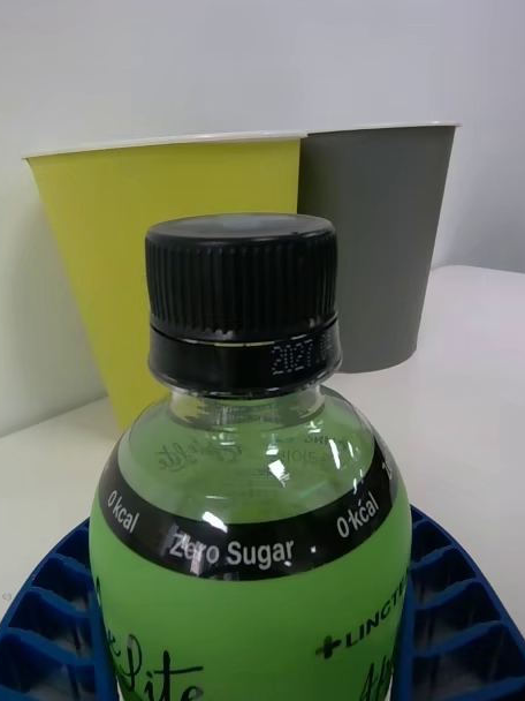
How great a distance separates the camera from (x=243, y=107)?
1.584 ft

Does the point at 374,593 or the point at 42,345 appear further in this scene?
the point at 42,345

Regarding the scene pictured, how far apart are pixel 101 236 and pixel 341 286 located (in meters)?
0.239

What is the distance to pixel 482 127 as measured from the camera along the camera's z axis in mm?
754

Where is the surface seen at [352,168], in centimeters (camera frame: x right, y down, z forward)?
(7.7, -15.5, 38.6)

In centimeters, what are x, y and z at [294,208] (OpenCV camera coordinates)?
(2.4, -10.9, 34.6)

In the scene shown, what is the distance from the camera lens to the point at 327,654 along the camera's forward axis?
8.3 centimetres

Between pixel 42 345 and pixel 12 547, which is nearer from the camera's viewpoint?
pixel 12 547

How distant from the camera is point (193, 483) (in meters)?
0.086

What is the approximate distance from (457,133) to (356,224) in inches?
17.42

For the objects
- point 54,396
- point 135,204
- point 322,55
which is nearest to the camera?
point 135,204

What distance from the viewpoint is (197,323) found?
8.2 centimetres

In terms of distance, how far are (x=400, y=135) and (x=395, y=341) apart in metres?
0.198

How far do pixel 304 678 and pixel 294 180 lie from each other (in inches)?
12.16

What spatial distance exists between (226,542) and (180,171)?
230mm

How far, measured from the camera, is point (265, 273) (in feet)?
0.256

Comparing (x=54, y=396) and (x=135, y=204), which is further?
(x=54, y=396)

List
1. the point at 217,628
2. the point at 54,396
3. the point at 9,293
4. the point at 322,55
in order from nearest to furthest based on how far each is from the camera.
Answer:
the point at 217,628 < the point at 9,293 < the point at 54,396 < the point at 322,55

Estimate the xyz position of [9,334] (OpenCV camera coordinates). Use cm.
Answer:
(-22.2, -1.4, 39.2)

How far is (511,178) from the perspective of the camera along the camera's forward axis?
0.853 meters

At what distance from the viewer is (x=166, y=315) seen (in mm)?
85

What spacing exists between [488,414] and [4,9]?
0.495 m

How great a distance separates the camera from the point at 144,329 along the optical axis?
0.311 metres
